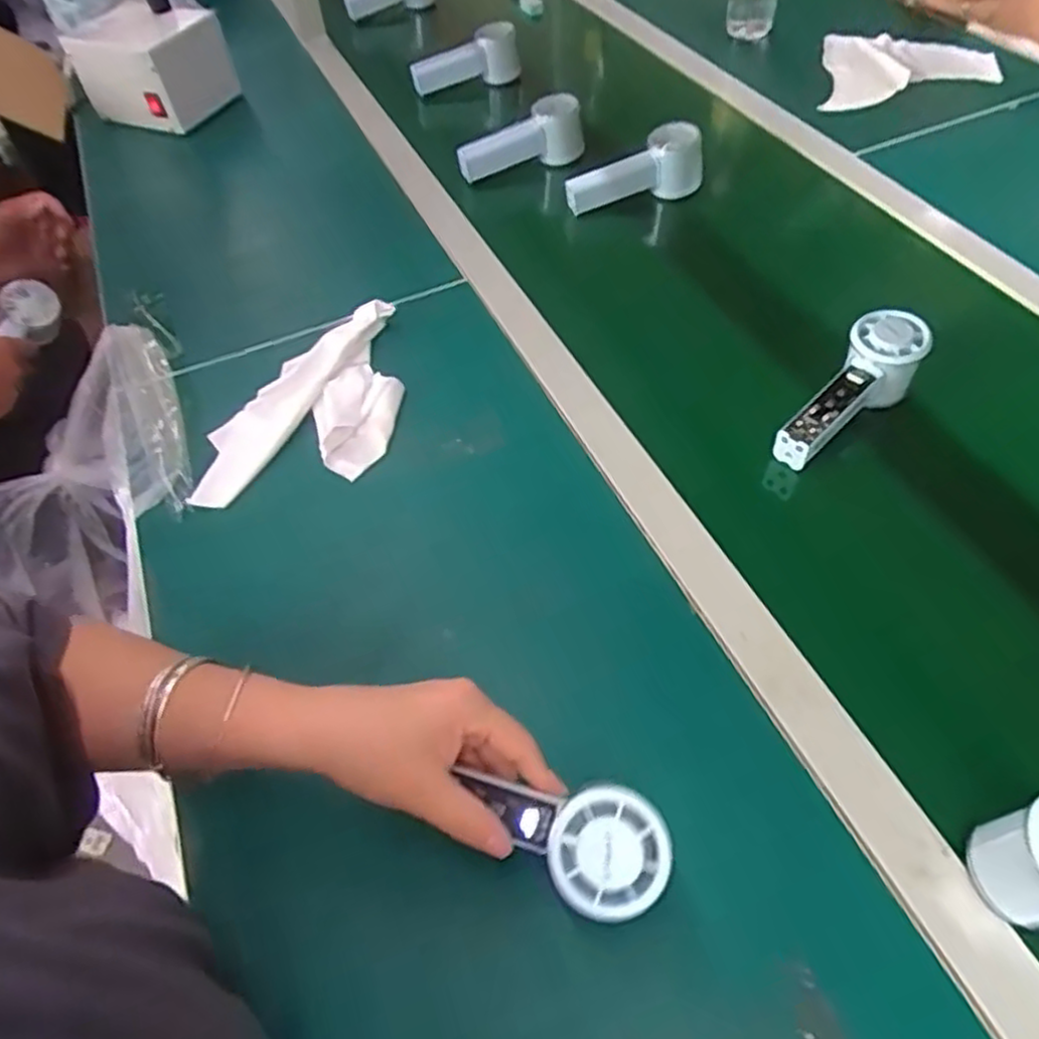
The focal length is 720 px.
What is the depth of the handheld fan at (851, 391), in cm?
57.7
